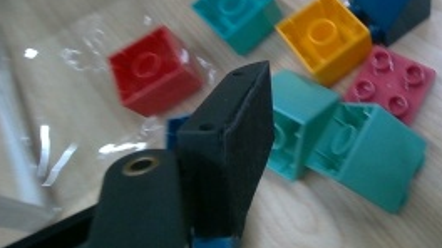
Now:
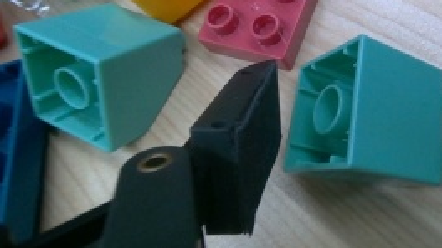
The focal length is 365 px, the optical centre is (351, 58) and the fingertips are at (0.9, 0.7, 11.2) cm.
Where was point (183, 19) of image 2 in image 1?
[333, 83]
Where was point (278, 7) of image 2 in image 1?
[407, 90]
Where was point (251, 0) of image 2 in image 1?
[387, 80]
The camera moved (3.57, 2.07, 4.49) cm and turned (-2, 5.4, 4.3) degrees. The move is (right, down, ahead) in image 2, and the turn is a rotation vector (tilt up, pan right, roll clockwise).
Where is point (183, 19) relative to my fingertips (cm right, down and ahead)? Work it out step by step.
Match in image 1: (333, 83)
Lens distortion: small
With the camera's turn undone = (333, 83) rotated by (2, -5.4, -4.3) degrees = (300, 73)
Disparity in x = 300 - 183 = 117 px
Pixels from centre = 300 - 351 = -51 px
Depth = (focal length * move right - pixels from centre * move ahead) / disparity = (365 * 3.57 - (-51) * 4.49) / 117 = (1303.05 - (-228.99)) / 117 = 1532.04 / 117 = 13.1 cm
Right of the camera = (x - centre x) * depth / focal length = (183 - 351) * 13.1 / 365 = -6.0 cm
Down from the camera = (y - centre y) * depth / focal length = (19 - 58) * 13.1 / 365 = -1.4 cm
From the fingertips = (right, down, depth) - fingertips = (-6.0, -1.4, 13.1) - (0.9, 0.7, 11.2) = (-6.9, -2.1, 1.9) cm
Would the fingertips close on that exact spot? no
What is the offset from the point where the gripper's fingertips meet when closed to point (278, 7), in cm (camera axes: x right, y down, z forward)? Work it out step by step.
Match in image 1: (407, 90)
Lens distortion: small
With the camera's turn undone = (407, 90) rotated by (2, -5.4, -4.3) degrees = (374, 74)
Disparity in x = 374 - 278 = 96 px
Pixels from centre = 374 - 351 = 23 px
Depth = (focal length * move right - pixels from centre * move ahead) / disparity = (365 * 3.57 - 23 * 4.49) / 96 = (1303.05 - 103.27) / 96 = 1199.78 / 96 = 12.5 cm
Right of the camera = (x - centre x) * depth / focal length = (278 - 351) * 12.5 / 365 = -2.5 cm
Down from the camera = (y - centre y) * depth / focal length = (7 - 58) * 12.5 / 365 = -1.7 cm
From the fingertips = (right, down, depth) - fingertips = (-2.5, -1.7, 12.5) - (0.9, 0.7, 11.2) = (-3.4, -2.4, 1.3) cm
Would the fingertips close on that exact spot? no
